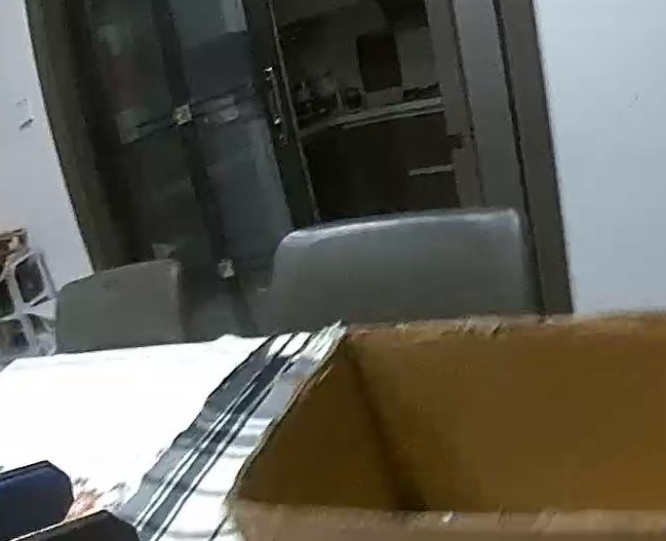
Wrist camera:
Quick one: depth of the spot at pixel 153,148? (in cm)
roughly 199.4 cm
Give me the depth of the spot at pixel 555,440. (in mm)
roughly 329 mm
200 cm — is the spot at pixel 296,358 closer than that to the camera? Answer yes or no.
yes
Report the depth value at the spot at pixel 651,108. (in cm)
roughly 118.0 cm
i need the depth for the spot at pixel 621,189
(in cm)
roughly 127.3 cm
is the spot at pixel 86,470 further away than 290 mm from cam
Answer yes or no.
yes
